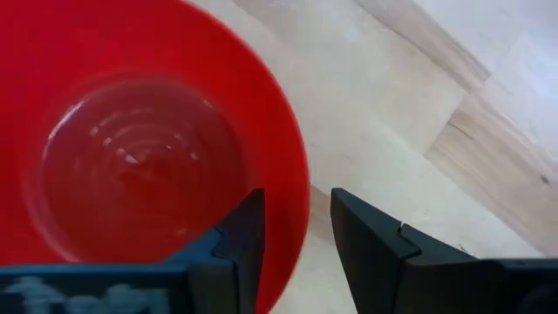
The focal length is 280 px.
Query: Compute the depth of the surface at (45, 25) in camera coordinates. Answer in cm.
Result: approx. 10.2 centimetres
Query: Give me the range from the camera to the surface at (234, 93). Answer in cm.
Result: approx. 12.0 centimetres
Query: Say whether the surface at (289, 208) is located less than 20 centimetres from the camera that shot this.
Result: yes
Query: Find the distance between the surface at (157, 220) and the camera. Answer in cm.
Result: approx. 12.3 centimetres
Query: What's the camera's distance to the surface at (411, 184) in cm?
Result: approx. 14.5 centimetres
